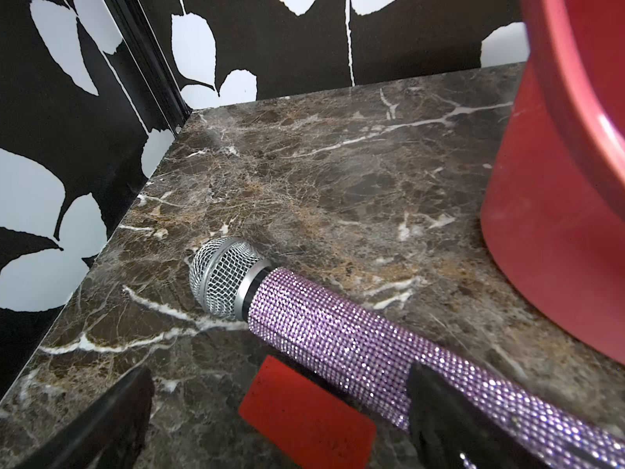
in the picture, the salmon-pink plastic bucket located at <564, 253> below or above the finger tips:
Above.
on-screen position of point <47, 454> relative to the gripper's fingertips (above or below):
Below.
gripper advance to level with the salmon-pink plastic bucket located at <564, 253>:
3.7 centimeters.
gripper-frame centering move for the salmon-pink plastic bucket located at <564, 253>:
Right by 12.9 centimeters, up by 2.6 centimeters.
